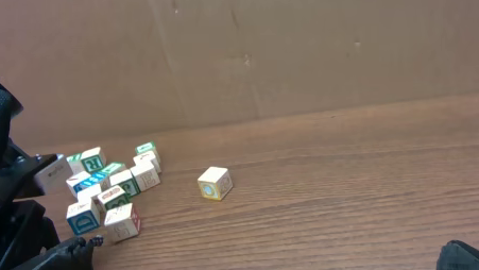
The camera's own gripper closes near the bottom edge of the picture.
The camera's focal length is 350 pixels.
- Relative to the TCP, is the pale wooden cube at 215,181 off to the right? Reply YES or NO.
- NO.
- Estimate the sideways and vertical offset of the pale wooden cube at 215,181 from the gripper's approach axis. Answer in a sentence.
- Aligning the claw with the pale wooden cube at 215,181 in gripper coordinates takes 7.6 cm to the left and 16.6 cm down.
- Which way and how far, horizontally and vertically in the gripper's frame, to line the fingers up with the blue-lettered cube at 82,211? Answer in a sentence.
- Aligning the claw with the blue-lettered cube at 82,211 in gripper coordinates takes 24.4 cm to the left and 20.0 cm down.
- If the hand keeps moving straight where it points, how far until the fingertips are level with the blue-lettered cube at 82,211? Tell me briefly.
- Something like 27.7 cm.
